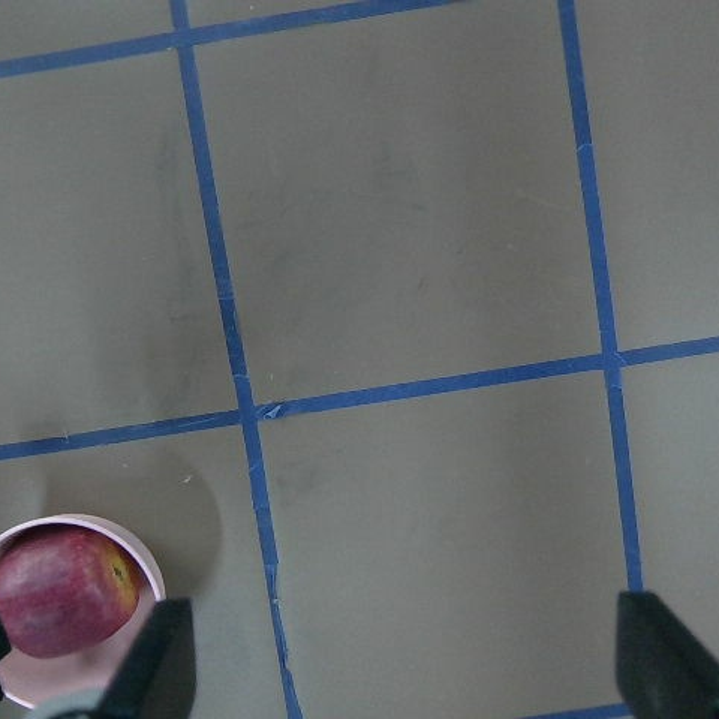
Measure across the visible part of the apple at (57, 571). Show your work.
Actual size ~ 7.8 cm
Edges: (35, 527), (94, 644)
Size in the image = sqrt((94 - 35)**2 + (644 - 527)**2) = 131 px
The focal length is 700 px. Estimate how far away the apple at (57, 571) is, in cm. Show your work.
Depth = focal length * actual size / size in the image = 700 * 7.8 / 131 = 41.7 cm
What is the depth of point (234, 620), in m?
0.460
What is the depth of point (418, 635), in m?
0.460
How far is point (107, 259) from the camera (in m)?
0.436
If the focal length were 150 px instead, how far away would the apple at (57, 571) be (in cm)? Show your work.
Depth = focal length * actual size / size in the image = 150 * 7.8 / 131 = 8.9 cm
